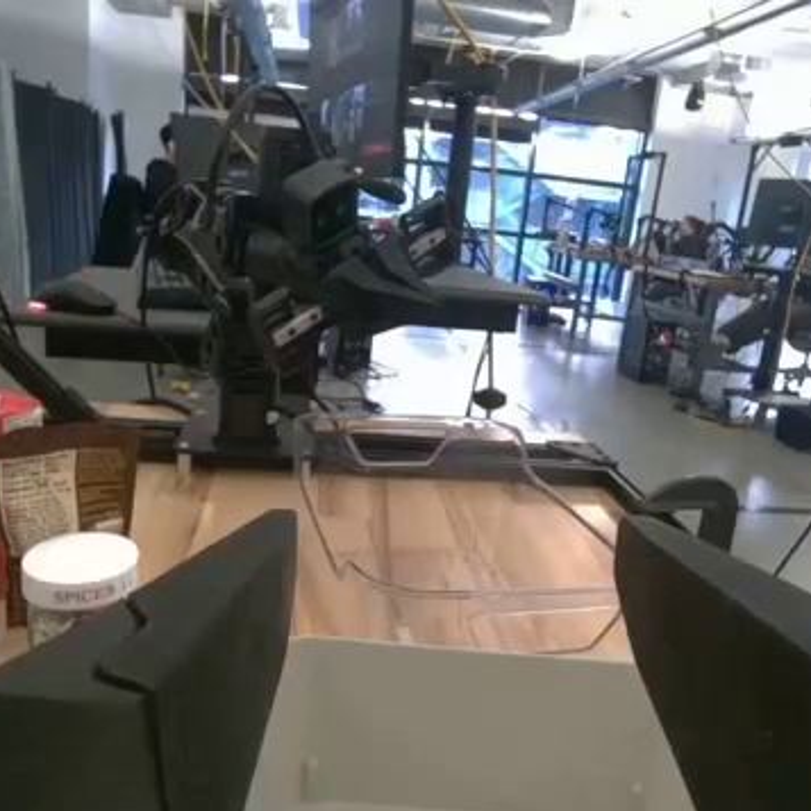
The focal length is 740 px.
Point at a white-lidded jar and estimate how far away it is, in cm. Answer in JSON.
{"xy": [78, 569], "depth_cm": 29.0}
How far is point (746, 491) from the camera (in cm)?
327.8
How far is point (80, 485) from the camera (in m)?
0.455
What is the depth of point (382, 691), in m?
0.302
